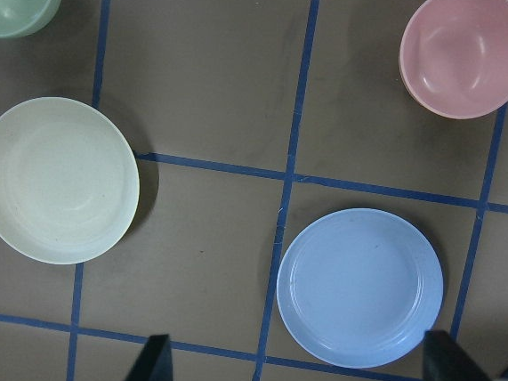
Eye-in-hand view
[request] Does the width of the blue plate near (360, 282) fall short of 10 in? Answer yes or no.
[reply] yes
[request] Where the blue plate near (360, 282) is the reference, is the pink plate near (464, 54) right or left of it in the photo?
[reply] right
[request] Please state whether the pink plate near (464, 54) is down or up from the blue plate near (360, 282) in the image frame.
[reply] up
